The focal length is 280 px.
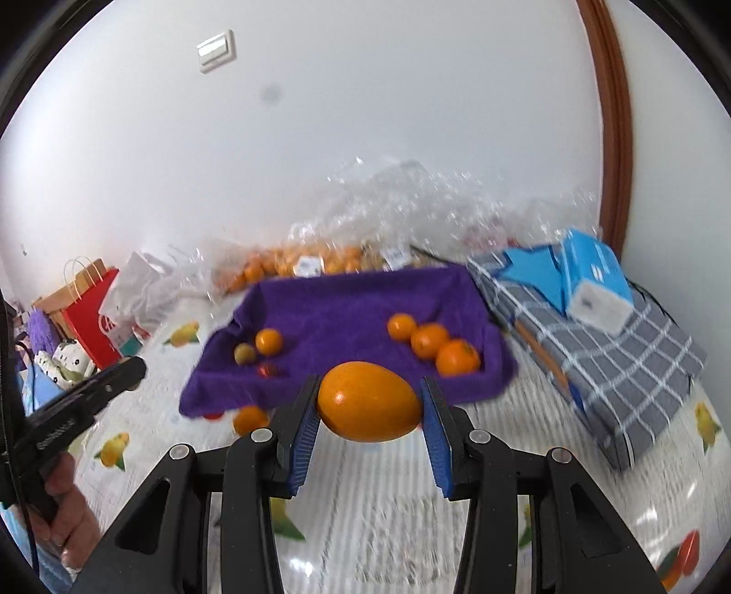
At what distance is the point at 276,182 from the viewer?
49.7 cm

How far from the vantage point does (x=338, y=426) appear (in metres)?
0.097

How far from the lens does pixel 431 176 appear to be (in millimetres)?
465

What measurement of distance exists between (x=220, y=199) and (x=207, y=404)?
0.454m

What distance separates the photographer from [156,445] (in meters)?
0.231

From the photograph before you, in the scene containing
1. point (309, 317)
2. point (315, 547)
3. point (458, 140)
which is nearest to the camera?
point (315, 547)

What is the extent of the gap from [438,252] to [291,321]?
0.813ft

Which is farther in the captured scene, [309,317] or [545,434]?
[309,317]

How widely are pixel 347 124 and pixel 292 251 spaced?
0.263 metres

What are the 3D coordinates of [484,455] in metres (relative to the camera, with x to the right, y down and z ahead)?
(0.032, 0.040, 0.067)

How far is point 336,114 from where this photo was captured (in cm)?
41.7

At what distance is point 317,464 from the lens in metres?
0.218

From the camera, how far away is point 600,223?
17.77 inches

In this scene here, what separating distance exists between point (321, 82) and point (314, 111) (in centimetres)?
6.3

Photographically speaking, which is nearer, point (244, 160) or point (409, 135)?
point (409, 135)

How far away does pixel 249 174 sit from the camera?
1.602 feet

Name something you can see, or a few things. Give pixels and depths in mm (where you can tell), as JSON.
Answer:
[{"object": "greenish fruit", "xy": [244, 353], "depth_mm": 315}, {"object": "red paper bag", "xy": [89, 311]}, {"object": "large oval orange fruit", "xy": [368, 401], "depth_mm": 97}, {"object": "folded checked cloth", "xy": [607, 347], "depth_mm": 238}]

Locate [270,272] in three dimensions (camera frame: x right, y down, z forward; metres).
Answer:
(-0.198, -0.077, 0.523)
